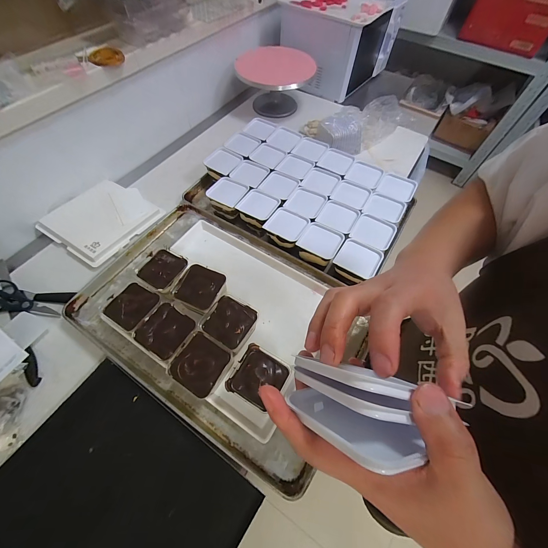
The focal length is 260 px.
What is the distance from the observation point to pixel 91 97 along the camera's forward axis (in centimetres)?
65.2

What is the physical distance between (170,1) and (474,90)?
213.3 cm

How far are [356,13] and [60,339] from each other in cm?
139.2

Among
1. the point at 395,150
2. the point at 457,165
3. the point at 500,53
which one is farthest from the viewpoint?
the point at 457,165

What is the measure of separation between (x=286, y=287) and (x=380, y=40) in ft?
4.123

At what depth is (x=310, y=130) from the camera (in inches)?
37.00

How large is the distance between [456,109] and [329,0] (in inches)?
55.57

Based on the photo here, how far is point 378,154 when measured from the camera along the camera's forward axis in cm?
93.5

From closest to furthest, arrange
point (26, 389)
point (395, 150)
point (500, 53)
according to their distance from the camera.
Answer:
1. point (26, 389)
2. point (395, 150)
3. point (500, 53)

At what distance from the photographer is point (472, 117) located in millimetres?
1849

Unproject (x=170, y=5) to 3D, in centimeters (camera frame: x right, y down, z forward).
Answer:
(-27.7, -72.0, 68.9)

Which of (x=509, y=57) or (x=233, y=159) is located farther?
(x=509, y=57)

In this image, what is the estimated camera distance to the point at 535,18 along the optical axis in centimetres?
128.2

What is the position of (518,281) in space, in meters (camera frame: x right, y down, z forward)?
(0.231, 0.007, 0.242)

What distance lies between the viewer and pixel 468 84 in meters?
1.838

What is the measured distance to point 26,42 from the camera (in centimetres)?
64.5

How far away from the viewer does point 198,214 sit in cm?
72.2

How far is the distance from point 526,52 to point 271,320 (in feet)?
6.811

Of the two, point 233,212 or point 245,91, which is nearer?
point 233,212

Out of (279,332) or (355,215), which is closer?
(279,332)

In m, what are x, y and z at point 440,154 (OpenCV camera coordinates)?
(1.281, -0.915, 1.969)

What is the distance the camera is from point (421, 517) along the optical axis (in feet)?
0.474

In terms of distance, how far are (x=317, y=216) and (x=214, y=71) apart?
29.68 inches
